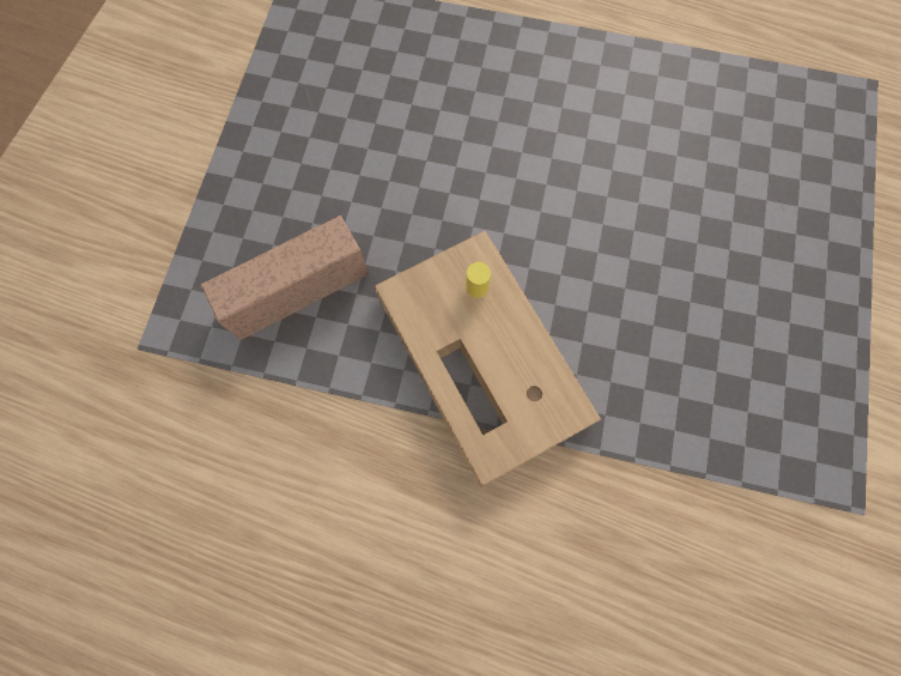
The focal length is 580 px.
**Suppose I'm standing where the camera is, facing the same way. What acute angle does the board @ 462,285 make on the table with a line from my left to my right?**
Roughly 62 degrees.

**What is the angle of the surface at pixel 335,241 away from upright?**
Roughly 90 degrees.

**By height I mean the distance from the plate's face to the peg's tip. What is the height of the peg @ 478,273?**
Roughly 1.9 cm.

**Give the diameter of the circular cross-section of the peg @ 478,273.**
Roughly 1.1 cm.

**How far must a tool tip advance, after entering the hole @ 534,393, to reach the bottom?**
Roughly 0.5 cm.

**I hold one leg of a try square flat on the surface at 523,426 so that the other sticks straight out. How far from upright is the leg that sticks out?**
Roughly 0 degrees.

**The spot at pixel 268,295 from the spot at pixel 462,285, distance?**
Roughly 9.4 cm.

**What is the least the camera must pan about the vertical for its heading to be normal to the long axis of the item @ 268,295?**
Roughly 29 degrees.

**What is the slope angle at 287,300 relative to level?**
Roughly 90 degrees.

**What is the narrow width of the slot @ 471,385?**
Roughly 1.3 cm.

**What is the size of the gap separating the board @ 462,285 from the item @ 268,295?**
Roughly 1.4 cm.

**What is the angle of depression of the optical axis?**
Roughly 74 degrees.

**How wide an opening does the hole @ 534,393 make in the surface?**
Roughly 0.8 cm.

